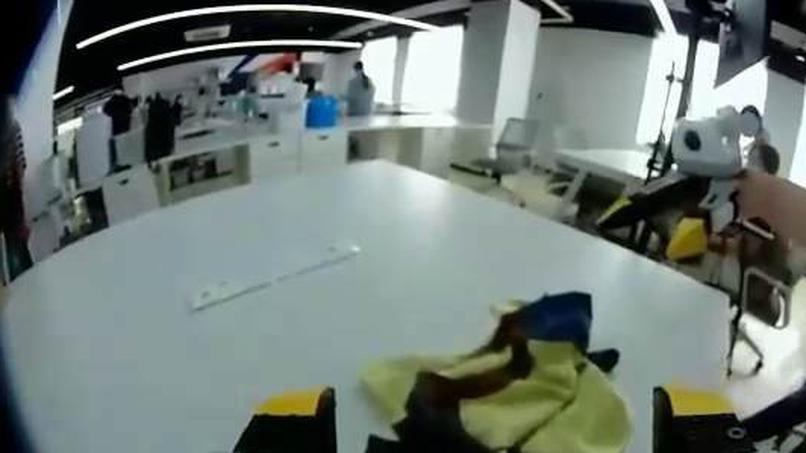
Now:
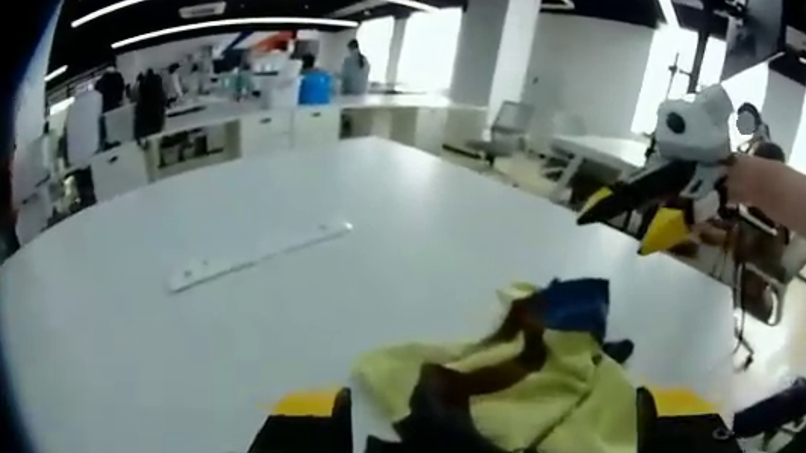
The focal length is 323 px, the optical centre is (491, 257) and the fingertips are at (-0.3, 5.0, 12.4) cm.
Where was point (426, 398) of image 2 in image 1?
[419, 402]
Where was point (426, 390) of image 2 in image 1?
[419, 395]
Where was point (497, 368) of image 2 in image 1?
[484, 376]
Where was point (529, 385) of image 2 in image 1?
[514, 391]
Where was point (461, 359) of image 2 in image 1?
[453, 367]
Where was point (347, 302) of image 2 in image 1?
[354, 319]
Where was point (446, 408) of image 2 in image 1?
[437, 411]
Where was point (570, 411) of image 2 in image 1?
[554, 415]
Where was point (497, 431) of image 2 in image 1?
[483, 431]
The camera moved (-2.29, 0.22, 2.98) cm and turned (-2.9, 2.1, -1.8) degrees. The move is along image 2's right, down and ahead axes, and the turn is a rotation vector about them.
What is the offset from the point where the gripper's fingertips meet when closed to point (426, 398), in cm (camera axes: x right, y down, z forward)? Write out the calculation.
In image 1: (419, 402)
Lens distortion: too large to triangulate
Depth ~ 20.6 cm
Right of the camera ~ -4.5 cm
Down from the camera ~ 9.8 cm
From the fingertips = (right, down, depth) - fingertips = (-4.5, 9.8, 20.6) - (-0.3, 5.0, 12.4) = (-4.2, 4.8, 8.2) cm
Is that point where the fingertips would close? no
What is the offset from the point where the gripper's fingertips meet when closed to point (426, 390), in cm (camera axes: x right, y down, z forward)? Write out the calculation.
In image 1: (419, 395)
Lens distortion: too large to triangulate
Depth ~ 21.1 cm
Right of the camera ~ -4.6 cm
Down from the camera ~ 9.4 cm
From the fingertips = (right, down, depth) - fingertips = (-4.6, 9.4, 21.1) - (-0.3, 5.0, 12.4) = (-4.3, 4.4, 8.7) cm
Is that point where the fingertips would close? no
